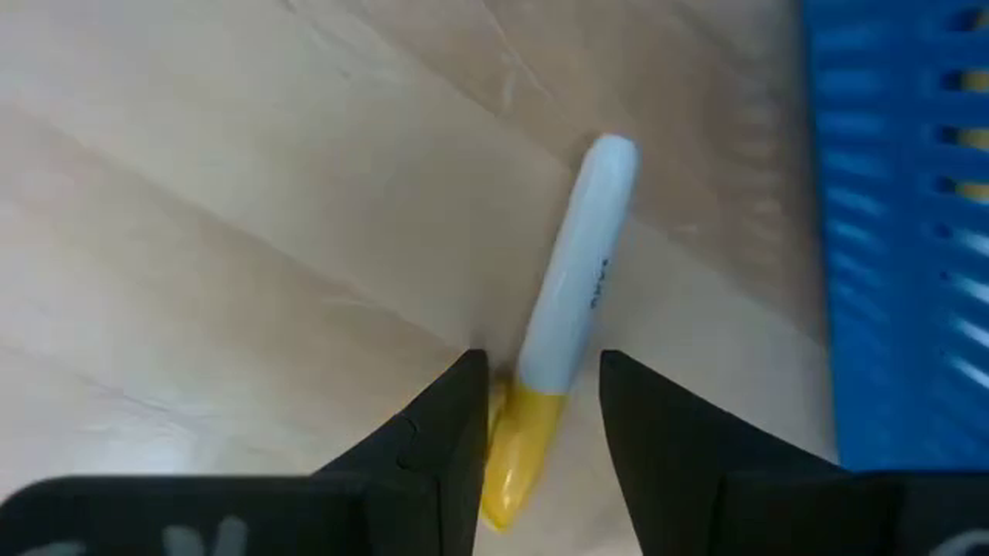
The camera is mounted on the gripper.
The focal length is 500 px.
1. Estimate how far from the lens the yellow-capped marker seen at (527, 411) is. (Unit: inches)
4.3
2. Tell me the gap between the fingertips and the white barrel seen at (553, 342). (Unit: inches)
0.3
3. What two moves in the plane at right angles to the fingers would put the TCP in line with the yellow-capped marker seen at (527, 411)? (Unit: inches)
0.1 left, 0.4 down
